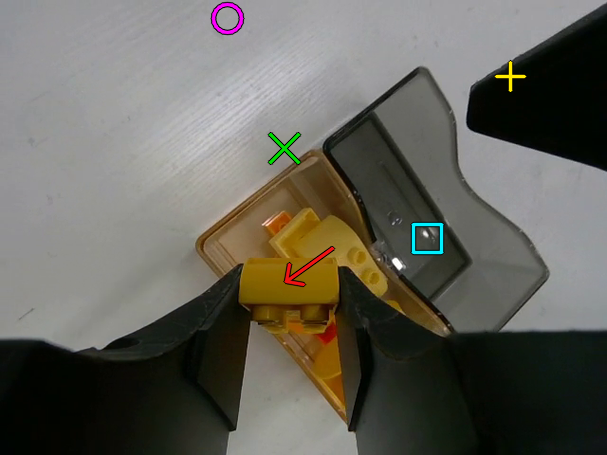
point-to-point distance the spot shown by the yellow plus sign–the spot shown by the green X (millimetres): 185
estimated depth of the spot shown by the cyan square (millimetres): 286
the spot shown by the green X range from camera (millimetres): 250
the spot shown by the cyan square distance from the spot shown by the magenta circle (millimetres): 208
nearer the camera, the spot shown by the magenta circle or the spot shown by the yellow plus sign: spot shown by the yellow plus sign
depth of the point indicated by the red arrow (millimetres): 119
